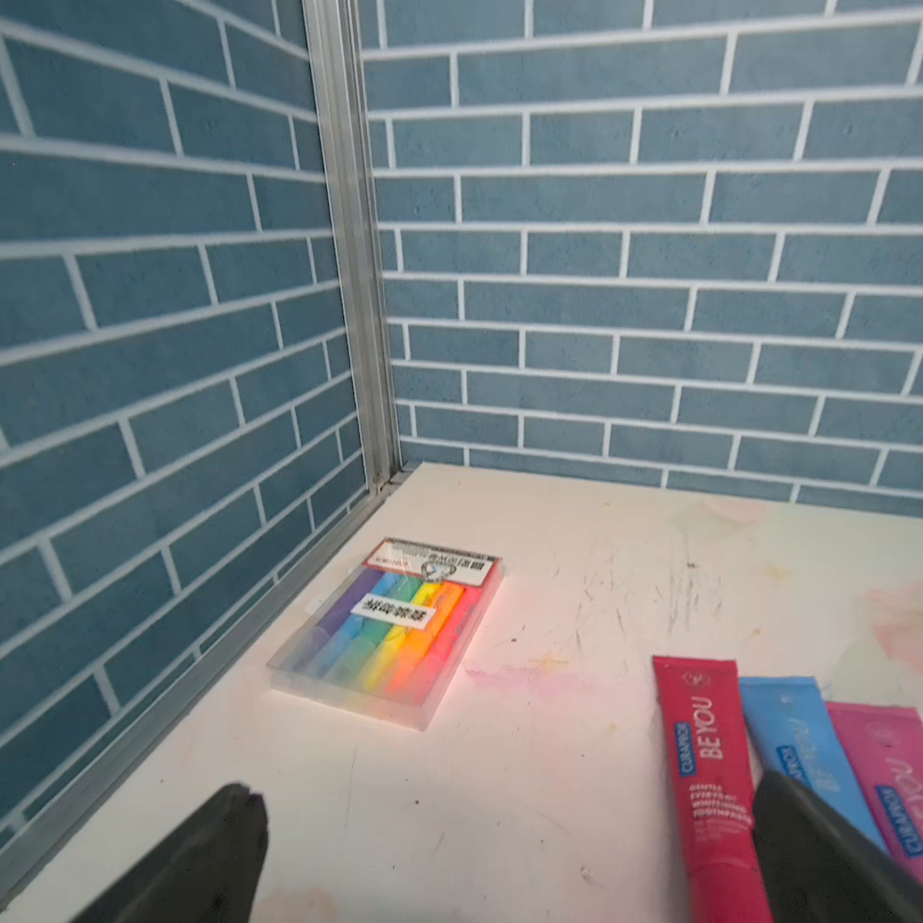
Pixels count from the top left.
How far to go forward till I'm level with the toothpaste tube @ (695, 687)?
=> 140 millimeters
Which way is the toothpaste tube @ (695, 687) from the fingertips, left or right, and how far?
=> right: 100 millimeters
